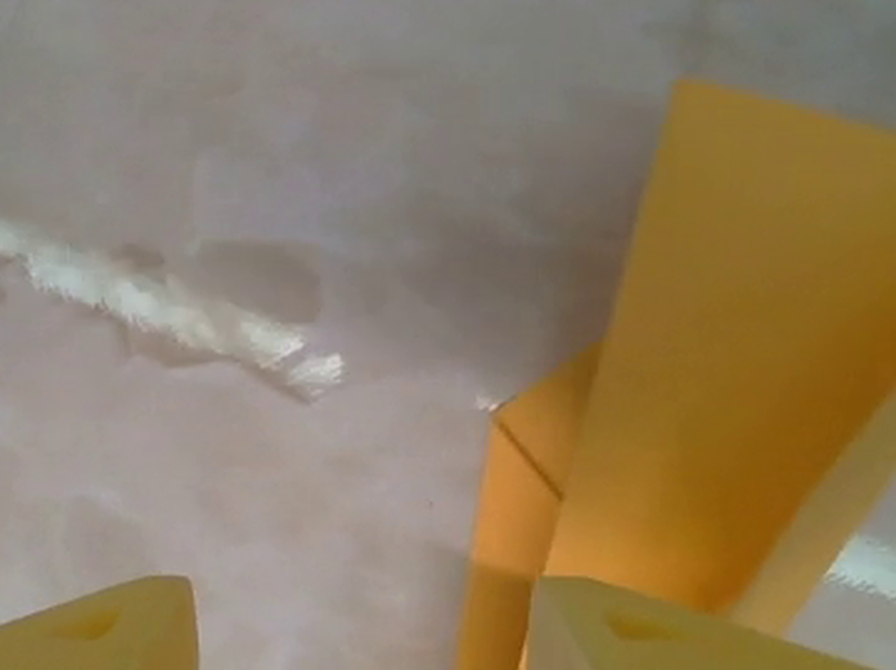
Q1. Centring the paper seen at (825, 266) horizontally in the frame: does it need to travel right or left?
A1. left

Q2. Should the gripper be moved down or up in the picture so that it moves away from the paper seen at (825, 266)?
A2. down

